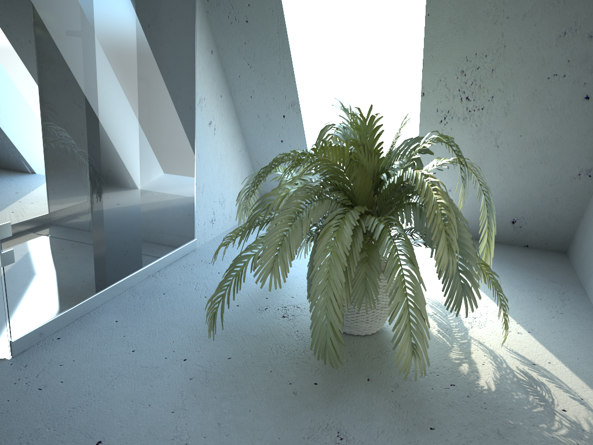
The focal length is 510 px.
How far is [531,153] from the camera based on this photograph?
2.67m

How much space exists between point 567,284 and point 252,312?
1679mm

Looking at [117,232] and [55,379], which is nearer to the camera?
[55,379]

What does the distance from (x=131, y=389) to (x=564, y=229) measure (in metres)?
2.58

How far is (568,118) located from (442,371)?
144 cm

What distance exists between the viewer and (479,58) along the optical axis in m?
2.34

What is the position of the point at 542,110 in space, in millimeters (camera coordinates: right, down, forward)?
(1175, -533, 2455)

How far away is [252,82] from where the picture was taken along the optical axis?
113 inches

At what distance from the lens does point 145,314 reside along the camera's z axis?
208 centimetres

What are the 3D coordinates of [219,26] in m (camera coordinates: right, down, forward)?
(-0.40, -1.00, 2.63)

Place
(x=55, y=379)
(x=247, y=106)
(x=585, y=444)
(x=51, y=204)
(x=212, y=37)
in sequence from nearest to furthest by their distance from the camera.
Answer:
1. (x=585, y=444)
2. (x=55, y=379)
3. (x=51, y=204)
4. (x=212, y=37)
5. (x=247, y=106)

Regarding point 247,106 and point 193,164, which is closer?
point 193,164

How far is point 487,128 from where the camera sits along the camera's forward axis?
2.63 m

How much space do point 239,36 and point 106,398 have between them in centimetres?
186

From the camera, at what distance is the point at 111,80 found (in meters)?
2.00

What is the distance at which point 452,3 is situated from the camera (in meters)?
2.18

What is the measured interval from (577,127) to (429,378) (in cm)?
151

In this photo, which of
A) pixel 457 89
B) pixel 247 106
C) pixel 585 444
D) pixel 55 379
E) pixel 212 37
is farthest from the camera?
pixel 247 106

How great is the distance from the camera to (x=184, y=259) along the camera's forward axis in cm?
268

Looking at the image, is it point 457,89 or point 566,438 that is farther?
point 457,89

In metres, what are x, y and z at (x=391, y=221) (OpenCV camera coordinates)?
(0.32, 0.00, 1.72)

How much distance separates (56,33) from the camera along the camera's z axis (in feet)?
5.60

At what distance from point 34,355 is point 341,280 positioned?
3.55 feet
